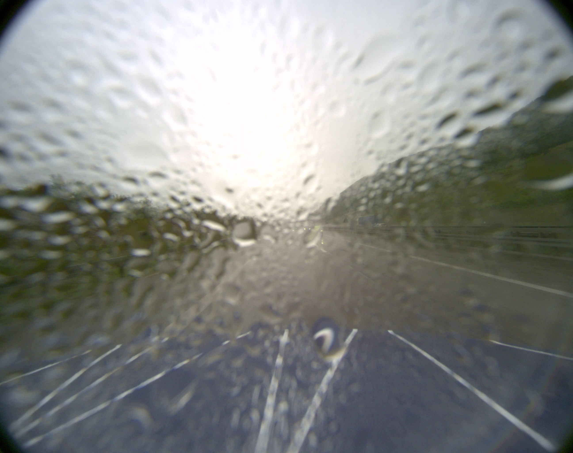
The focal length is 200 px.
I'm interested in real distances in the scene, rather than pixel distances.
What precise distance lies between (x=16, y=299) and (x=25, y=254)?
6.08m

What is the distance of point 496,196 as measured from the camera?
133ft

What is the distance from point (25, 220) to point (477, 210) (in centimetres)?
5847

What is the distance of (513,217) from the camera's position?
102 feet

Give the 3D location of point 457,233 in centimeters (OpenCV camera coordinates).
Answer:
(1151, 34, 1362)

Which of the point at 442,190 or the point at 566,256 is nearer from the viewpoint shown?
the point at 566,256

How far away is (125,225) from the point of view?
14594mm

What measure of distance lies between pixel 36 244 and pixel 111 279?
386 centimetres

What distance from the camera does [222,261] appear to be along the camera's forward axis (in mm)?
10317

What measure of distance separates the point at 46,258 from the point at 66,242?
6.02 feet

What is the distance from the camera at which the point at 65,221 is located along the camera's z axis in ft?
36.9

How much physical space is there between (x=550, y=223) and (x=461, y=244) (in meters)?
26.2

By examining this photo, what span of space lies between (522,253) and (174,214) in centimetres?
2770

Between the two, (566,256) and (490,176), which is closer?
(566,256)

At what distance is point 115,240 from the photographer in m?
12.2

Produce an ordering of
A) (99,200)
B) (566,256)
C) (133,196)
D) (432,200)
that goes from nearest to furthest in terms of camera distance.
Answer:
(566,256) < (99,200) < (133,196) < (432,200)

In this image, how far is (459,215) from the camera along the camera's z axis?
4257cm

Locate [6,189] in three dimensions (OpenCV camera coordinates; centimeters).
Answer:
(-1368, -190, 977)

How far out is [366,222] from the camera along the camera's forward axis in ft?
201

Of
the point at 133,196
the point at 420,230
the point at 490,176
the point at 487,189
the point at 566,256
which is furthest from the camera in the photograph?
the point at 490,176

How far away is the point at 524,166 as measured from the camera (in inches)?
1910

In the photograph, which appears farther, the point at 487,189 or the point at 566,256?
the point at 487,189

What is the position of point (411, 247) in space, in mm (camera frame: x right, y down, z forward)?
(10694, 1610, 17343)
